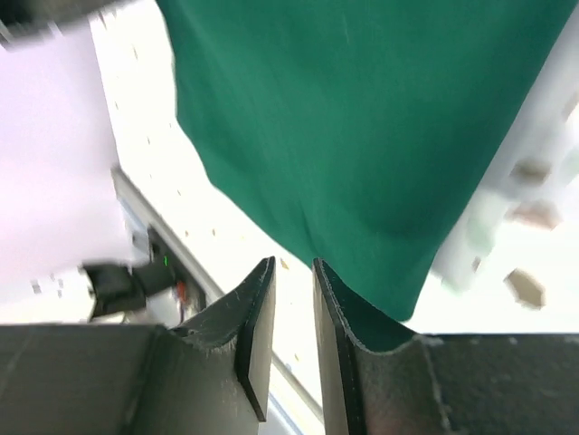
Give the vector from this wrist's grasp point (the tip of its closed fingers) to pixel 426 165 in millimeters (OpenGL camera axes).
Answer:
(61, 45, -15)

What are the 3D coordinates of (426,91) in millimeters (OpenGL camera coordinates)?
(56, 56, -152)

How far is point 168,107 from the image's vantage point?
1.405 ft

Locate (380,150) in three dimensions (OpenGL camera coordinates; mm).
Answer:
(42, 36, -178)

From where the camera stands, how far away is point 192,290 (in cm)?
57.2

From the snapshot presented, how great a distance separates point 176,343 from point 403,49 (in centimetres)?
15.6

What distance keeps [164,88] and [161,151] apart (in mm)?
104

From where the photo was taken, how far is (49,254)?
76.8 centimetres

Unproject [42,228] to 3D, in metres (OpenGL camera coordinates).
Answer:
(-0.527, -0.012, -0.727)

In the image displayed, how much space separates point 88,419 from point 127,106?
0.608 m

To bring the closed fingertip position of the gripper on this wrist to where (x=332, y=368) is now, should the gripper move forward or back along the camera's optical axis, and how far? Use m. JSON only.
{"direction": "back", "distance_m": 0.073}

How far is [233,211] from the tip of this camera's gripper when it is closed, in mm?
250

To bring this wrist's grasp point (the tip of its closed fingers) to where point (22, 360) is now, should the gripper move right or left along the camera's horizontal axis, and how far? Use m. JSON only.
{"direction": "left", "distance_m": 0.023}

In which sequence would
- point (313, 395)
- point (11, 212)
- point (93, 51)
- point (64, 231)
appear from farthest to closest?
point (64, 231)
point (11, 212)
point (93, 51)
point (313, 395)

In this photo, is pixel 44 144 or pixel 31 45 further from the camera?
pixel 44 144

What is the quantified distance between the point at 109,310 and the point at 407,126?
52.4 cm

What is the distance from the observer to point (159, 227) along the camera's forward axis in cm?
60.8

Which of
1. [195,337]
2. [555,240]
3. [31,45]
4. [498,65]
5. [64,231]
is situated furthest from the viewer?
[64,231]

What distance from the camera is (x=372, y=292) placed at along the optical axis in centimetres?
21.1

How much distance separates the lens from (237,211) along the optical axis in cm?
38.2

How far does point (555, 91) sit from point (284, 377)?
1.312ft

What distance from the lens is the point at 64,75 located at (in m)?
0.601

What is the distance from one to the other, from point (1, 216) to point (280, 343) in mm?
615

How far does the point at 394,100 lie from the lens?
163 mm

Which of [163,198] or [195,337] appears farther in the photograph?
[163,198]

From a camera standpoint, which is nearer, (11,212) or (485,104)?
(485,104)

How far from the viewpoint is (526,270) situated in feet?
0.552
